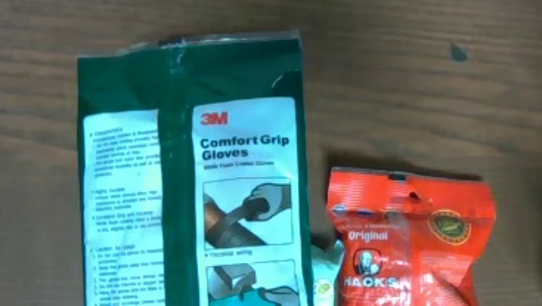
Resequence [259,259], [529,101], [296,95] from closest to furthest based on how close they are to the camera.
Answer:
[259,259], [296,95], [529,101]

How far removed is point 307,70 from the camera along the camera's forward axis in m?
0.334

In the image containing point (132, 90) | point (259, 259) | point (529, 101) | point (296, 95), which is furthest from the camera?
point (529, 101)

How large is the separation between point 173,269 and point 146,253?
0.062 ft

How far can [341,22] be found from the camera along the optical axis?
34.1 centimetres

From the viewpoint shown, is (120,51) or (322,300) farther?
(120,51)

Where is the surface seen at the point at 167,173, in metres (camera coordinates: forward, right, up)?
(0.290, -0.058, -0.012)

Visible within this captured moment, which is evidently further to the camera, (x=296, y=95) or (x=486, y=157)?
(x=486, y=157)

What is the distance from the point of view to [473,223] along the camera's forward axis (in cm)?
29.1

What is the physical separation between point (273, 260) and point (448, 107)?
0.555 feet

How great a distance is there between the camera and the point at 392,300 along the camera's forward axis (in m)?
0.276

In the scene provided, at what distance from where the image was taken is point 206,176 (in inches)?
11.17

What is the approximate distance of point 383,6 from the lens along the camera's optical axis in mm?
345

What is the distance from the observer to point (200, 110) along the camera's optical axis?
0.296 meters

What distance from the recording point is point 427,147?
328mm

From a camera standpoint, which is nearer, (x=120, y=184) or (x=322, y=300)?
(x=322, y=300)

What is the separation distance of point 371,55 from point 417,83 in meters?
0.038

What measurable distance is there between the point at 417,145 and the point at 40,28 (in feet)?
0.829

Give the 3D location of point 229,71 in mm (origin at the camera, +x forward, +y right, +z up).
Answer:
(302, -23, 48)

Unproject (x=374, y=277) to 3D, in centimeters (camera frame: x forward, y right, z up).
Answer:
(27.8, 6.2, -7.4)

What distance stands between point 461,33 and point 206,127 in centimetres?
19.8

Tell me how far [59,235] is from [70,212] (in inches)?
0.60

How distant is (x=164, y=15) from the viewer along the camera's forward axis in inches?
13.27
